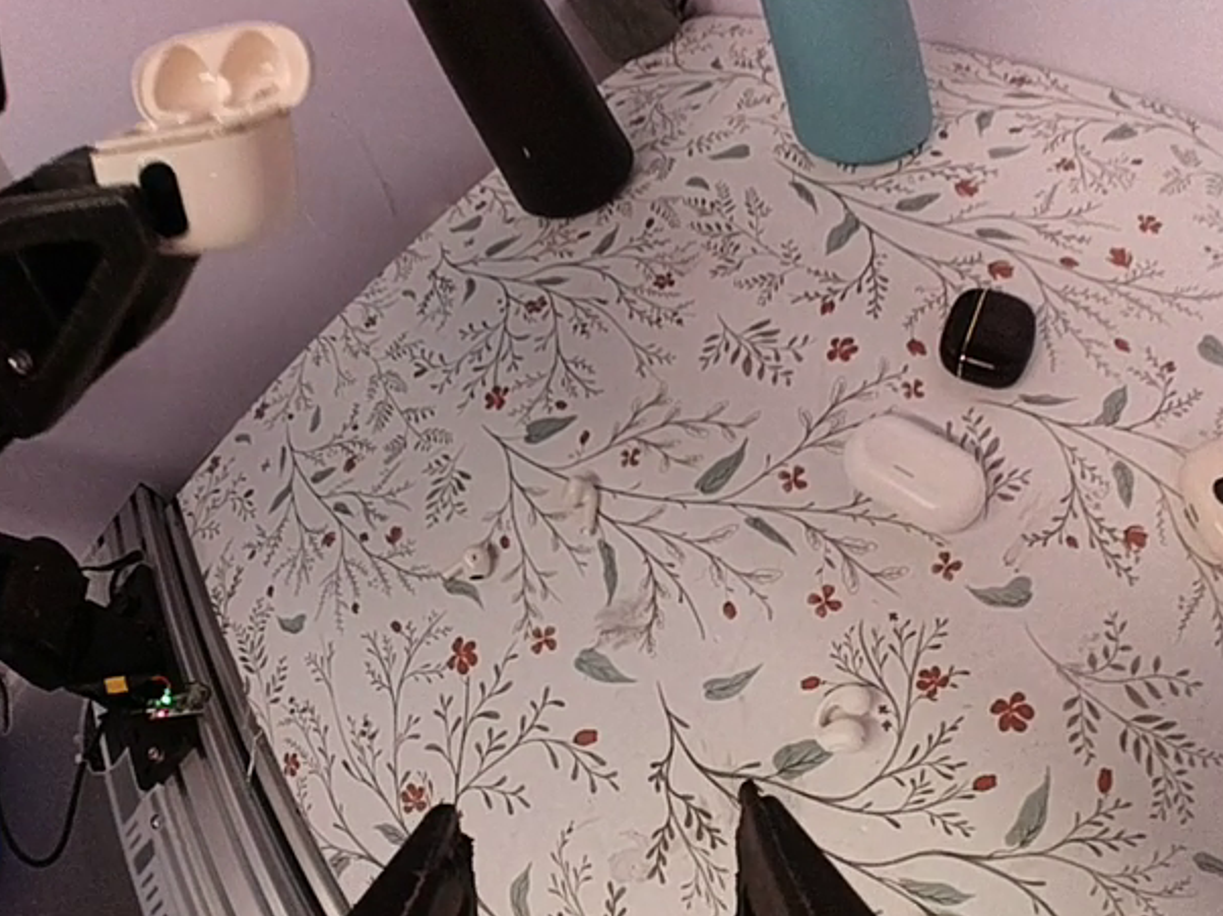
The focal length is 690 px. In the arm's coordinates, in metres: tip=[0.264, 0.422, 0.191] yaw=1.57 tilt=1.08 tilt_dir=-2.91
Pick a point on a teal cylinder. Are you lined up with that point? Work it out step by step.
Teal cylinder: at (850, 63)
Going straight down, the gripper lands at: (792, 855)
Offset right in the image ≈ 0.126 m
Offset up in the image ≈ 0.376 m
Image right, in the arm's axes = (cos(yaw), sin(yaw)) = (cos(1.57), sin(1.57)) = (0.001, 1.000)
Image up, in the arm's axes = (-sin(yaw), cos(yaw)) = (-1.000, 0.001)
Move = offset right × image right + offset up × image up = 0.126 × (0.001, 1.000) + 0.376 × (-1.000, 0.001) = (-0.376, 0.126) m
New position = tip + move = (0.264, 0.422) + (-0.376, 0.126) = (-0.112, 0.548) m
Length of the move = √((-0.376)² + 0.126²) = 0.397 m
Lined up (within 0.02 m)? 0.397 ≥ 0.02, so no
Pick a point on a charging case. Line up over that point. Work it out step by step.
Charging case: at (913, 472)
Going straight down, the gripper lands at: (792, 855)
Offset right in the image ≈ 0.075 m
Offset up in the image ≈ 0.140 m
Image right, in the arm's axes = (cos(yaw), sin(yaw)) = (cos(1.57), sin(1.57)) = (0.001, 1.000)
Image up, in the arm's axes = (-sin(yaw), cos(yaw)) = (-1.000, 0.001)
Move = offset right × image right + offset up × image up = 0.075 × (0.001, 1.000) + 0.140 × (-1.000, 0.001) = (-0.140, 0.075) m
New position = tip + move = (0.264, 0.422) + (-0.140, 0.075) = (0.124, 0.497) m
Length of the move = √((-0.140)² + 0.075²) = 0.159 m
Already lined up (within 0.02 m)? 0.159 ≥ 0.02, so no
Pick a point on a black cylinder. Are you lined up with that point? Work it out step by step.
Black cylinder: at (557, 145)
Going straight down, the gripper lands at: (792, 855)
Offset right in the image ≈ -0.070 m
Offset up in the image ≈ 0.430 m
Image right, in the arm's axes = (cos(yaw), sin(yaw)) = (cos(1.57), sin(1.57)) = (0.001, 1.000)
Image up, in the arm's axes = (-sin(yaw), cos(yaw)) = (-1.000, 0.001)
Move = offset right × image right + offset up × image up = -0.070 × (0.001, 1.000) + 0.430 × (-1.000, 0.001) = (-0.430, -0.070) m
New position = tip + move = (0.264, 0.422) + (-0.430, -0.070) = (-0.166, 0.352) m
Length of the move = √((-0.430)² + (-0.070)²) = 0.436 m
Lined up (within 0.02 m)? 0.436 ≥ 0.02, so no
